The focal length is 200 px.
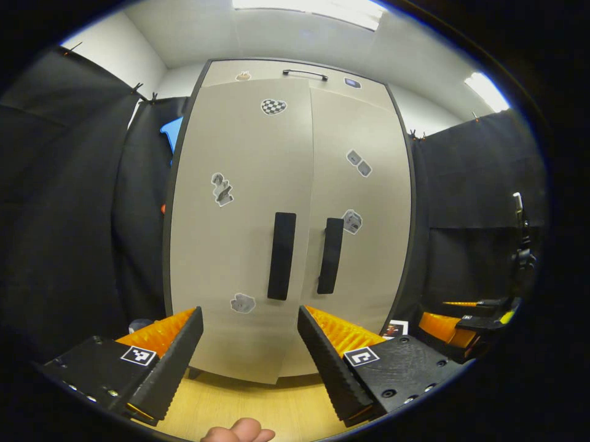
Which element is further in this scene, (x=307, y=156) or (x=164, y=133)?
(x=164, y=133)

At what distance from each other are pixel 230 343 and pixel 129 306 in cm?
79.0

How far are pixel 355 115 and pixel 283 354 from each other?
0.593 meters

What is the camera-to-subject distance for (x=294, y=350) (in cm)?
32.6

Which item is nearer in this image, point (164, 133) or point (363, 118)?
point (363, 118)

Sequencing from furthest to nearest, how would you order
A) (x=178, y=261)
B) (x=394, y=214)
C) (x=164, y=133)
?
(x=164, y=133) > (x=394, y=214) > (x=178, y=261)

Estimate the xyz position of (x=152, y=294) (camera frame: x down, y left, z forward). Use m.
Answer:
(0.398, 0.640, 0.673)

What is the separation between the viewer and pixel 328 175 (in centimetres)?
33.8

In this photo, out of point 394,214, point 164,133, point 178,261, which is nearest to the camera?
point 178,261

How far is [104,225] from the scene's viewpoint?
56.7cm

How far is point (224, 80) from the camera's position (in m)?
0.308

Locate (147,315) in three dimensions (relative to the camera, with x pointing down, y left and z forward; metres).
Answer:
(0.548, 0.704, 0.659)

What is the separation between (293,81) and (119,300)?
1.213 meters

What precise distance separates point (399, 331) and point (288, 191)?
0.696 m

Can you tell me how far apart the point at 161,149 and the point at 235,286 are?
82.2 centimetres

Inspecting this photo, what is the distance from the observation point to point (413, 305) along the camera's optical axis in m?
0.996

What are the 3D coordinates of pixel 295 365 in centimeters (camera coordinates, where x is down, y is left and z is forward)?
(36.5, -2.3, 32.8)

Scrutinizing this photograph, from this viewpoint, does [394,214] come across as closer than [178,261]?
No

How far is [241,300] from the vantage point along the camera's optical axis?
308 millimetres

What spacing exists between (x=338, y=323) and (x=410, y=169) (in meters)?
0.412

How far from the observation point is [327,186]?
337mm

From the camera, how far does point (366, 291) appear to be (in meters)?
0.352

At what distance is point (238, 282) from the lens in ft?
1.011
